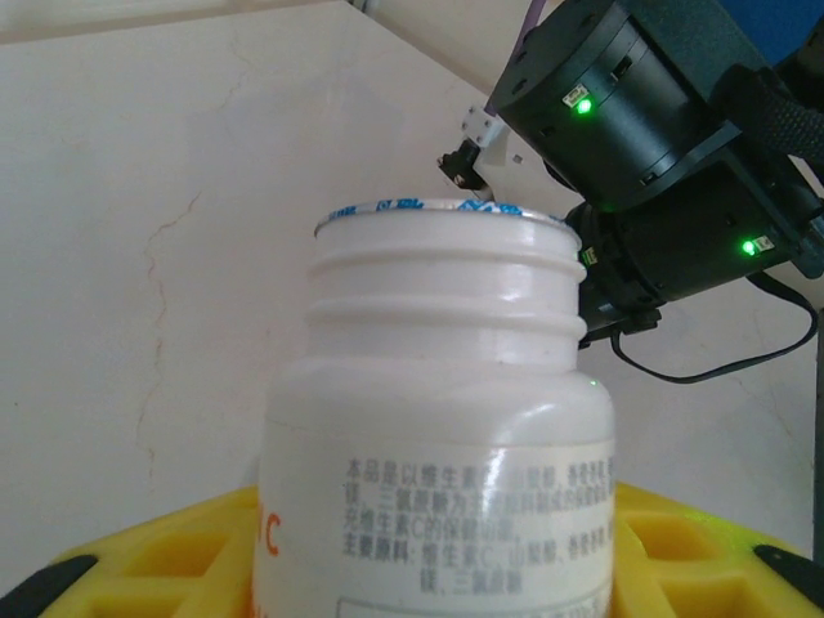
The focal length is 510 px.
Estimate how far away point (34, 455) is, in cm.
23.0
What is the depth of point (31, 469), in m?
0.226
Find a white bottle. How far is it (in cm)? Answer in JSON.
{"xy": [435, 462], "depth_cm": 5.1}
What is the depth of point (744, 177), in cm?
16.9
